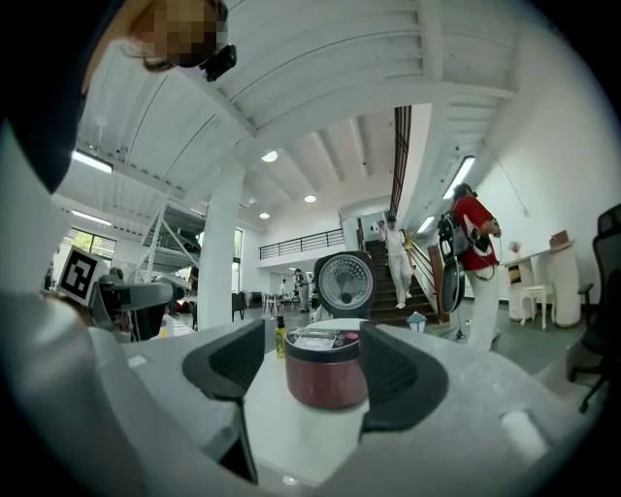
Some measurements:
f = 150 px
Pixel (421, 150): more than 0.84m from the lens or not? True or false?
=> true
Looking at this photo, what's the depth of pixel (187, 242)?
=> approx. 1.146m
Judging from the image, how far is pixel (308, 209) from pixel (249, 223)?
=> approx. 3.306m
What is the depth value of pixel (300, 339)?
=> approx. 0.313m
Which is more close to camera, pixel (225, 302) or pixel (369, 302)?
=> pixel (369, 302)
Pixel (249, 223) — depth?
=> approx. 7.633m
Now find how far pixel (187, 242) is from pixel (421, 150).
=> approx. 3.017m
Give me the range from the camera to pixel (308, 209).
=> approx. 7.540m
